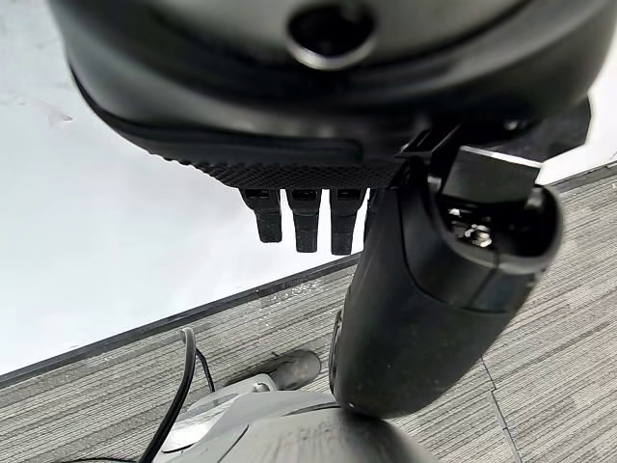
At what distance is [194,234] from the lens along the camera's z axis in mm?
370

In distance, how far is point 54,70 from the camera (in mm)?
194

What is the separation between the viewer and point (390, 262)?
0.065m

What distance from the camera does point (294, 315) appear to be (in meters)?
0.587

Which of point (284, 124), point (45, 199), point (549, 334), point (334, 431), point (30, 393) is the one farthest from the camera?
point (549, 334)

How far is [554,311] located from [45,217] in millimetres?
906

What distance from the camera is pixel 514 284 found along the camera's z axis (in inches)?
2.09

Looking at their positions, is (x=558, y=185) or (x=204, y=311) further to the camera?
(x=558, y=185)

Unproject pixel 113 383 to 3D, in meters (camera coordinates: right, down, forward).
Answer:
(-0.366, 0.248, 0.513)

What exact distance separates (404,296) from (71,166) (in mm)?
305

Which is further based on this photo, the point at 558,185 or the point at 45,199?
the point at 558,185

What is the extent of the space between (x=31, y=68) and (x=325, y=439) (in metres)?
0.279

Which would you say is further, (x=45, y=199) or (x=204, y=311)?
(x=204, y=311)

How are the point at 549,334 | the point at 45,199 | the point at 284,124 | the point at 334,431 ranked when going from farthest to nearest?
the point at 549,334
the point at 45,199
the point at 334,431
the point at 284,124

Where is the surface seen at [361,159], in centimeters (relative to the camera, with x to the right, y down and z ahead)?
(0.8, -1.7, 6.0)

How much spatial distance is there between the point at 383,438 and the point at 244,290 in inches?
19.99

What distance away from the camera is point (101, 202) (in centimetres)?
28.6

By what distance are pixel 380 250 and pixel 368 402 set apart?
4.2 centimetres

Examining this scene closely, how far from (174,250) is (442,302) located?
0.386 meters

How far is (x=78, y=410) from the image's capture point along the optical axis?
1.636 ft

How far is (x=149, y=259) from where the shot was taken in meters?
0.378

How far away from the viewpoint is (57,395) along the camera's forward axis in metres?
0.498

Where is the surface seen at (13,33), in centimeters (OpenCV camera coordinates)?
(-18.8, -12.8, 17.0)
